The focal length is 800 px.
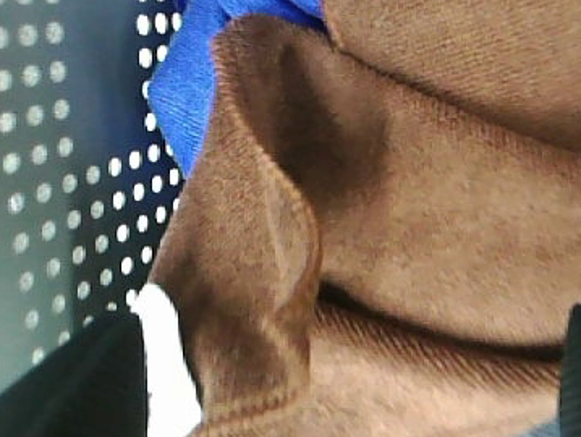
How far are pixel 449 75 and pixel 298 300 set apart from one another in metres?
0.062

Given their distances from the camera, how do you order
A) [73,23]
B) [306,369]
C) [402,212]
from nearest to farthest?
1. [306,369]
2. [402,212]
3. [73,23]

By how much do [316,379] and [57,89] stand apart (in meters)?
0.101

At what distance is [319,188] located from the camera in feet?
0.659

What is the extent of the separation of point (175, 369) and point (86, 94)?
0.281 ft

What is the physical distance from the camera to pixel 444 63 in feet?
0.578

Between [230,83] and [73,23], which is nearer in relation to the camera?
[230,83]

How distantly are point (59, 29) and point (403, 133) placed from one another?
97mm

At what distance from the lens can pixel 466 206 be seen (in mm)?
177

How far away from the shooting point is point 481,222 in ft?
0.585

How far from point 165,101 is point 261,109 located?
5.2cm

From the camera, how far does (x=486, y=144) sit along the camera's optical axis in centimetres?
16.8

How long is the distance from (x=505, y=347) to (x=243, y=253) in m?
0.065

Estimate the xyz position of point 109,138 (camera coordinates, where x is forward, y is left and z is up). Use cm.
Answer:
(23.6, 5.2, 2.3)

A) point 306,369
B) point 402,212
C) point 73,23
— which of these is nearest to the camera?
point 306,369

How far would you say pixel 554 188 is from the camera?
163 millimetres

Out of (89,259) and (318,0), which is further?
(89,259)

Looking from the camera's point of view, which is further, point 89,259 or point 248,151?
point 89,259

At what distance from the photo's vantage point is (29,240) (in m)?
0.210

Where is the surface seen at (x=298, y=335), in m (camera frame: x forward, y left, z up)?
(0.160, -0.002, -0.023)

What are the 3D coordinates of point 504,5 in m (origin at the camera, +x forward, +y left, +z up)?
(0.167, -0.046, 0.046)

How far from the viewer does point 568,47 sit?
0.165 m

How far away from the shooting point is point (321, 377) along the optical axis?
8.01 inches
